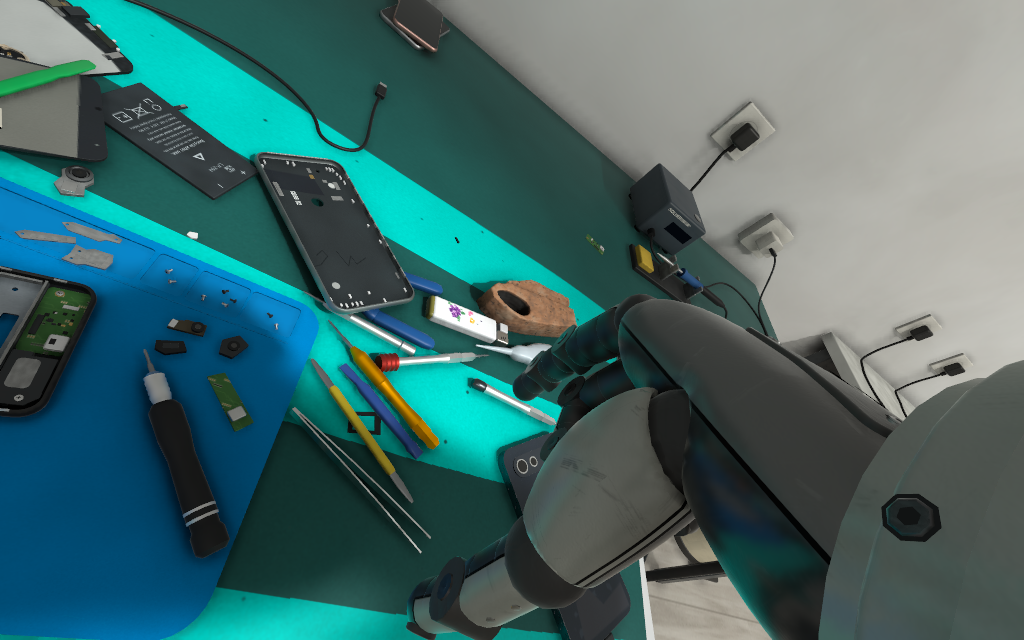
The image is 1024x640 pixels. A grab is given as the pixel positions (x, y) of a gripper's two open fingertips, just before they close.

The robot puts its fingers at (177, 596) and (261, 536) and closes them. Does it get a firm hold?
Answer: No

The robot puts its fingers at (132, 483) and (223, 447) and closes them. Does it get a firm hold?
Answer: Yes

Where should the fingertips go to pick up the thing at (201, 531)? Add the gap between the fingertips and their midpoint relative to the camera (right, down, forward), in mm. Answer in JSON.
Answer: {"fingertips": [[131, 465], [216, 436]], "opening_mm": 36, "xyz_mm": [-172, 67, 221]}

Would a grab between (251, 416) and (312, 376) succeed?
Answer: No

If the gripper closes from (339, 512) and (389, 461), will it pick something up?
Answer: Yes

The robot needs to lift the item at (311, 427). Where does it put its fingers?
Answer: [[339, 496], [374, 460]]

